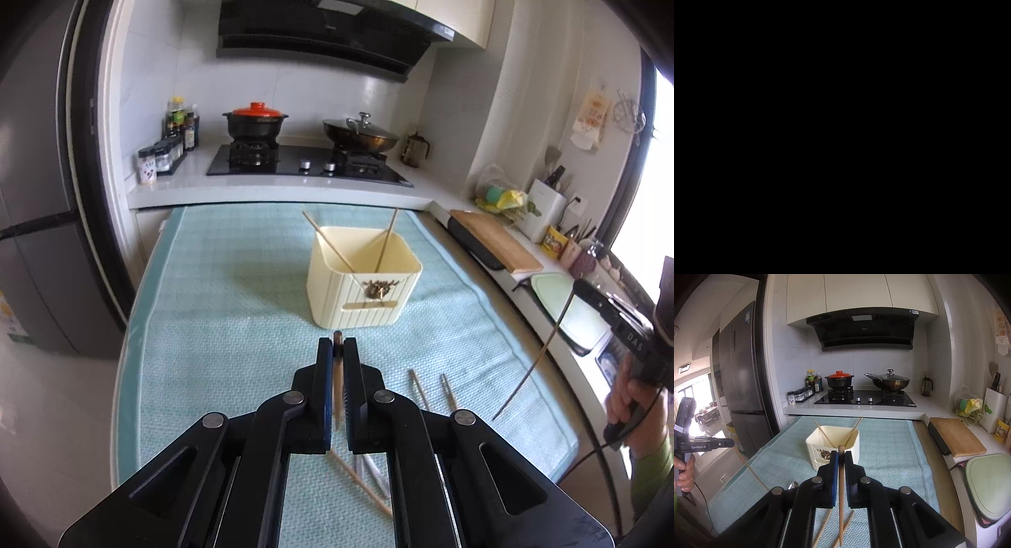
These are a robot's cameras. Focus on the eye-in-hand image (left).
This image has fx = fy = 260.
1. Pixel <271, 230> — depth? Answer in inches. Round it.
~25 in.
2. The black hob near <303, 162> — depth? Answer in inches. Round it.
~32 in.
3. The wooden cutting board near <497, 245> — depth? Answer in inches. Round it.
~26 in.
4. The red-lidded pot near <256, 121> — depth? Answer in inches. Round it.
~29 in.
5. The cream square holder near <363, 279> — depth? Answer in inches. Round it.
~14 in.
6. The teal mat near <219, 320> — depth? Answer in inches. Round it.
~16 in.
